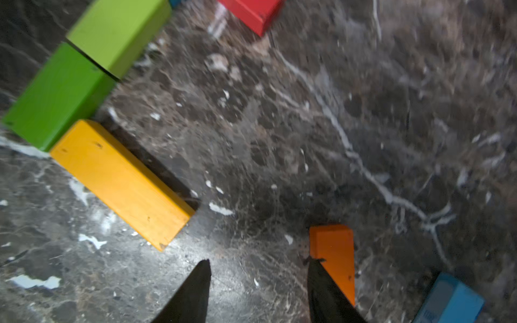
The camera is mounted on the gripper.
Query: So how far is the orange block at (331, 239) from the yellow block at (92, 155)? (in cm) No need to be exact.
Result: 17 cm
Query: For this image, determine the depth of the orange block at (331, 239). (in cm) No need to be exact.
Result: 13 cm
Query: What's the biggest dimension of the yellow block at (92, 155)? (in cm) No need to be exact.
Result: 9 cm
